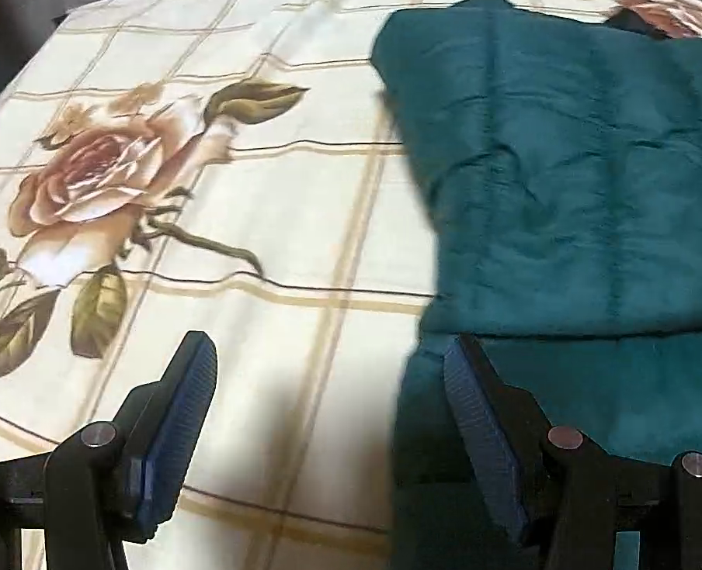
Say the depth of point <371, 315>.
19.9 centimetres.
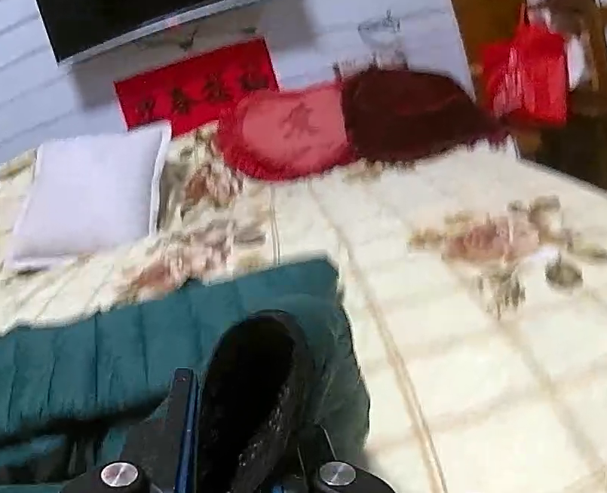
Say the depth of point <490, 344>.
38.7 centimetres.
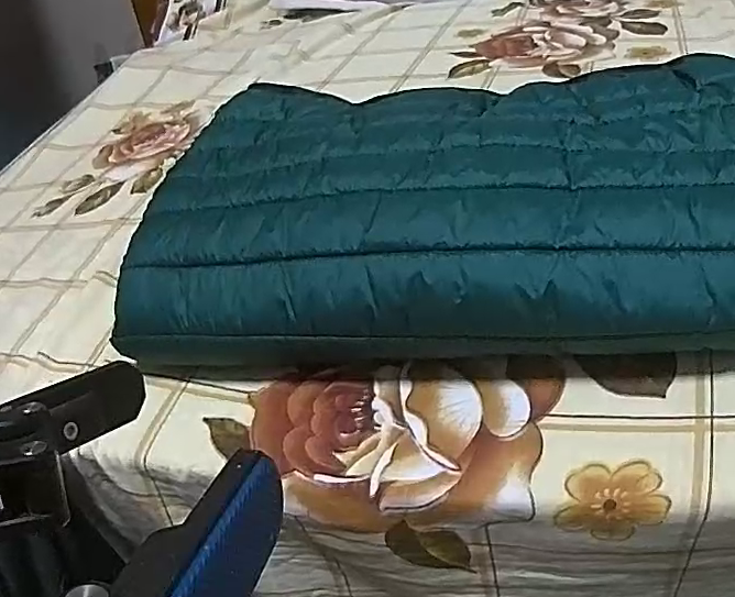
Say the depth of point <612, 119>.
41.8 centimetres.
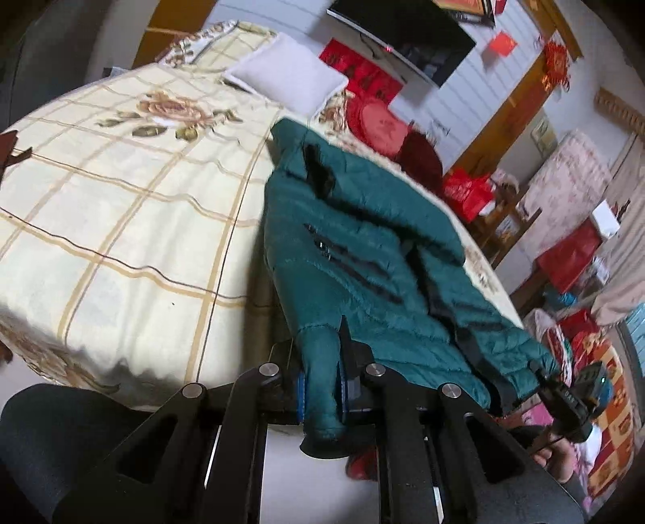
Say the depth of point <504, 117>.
115.3 centimetres.
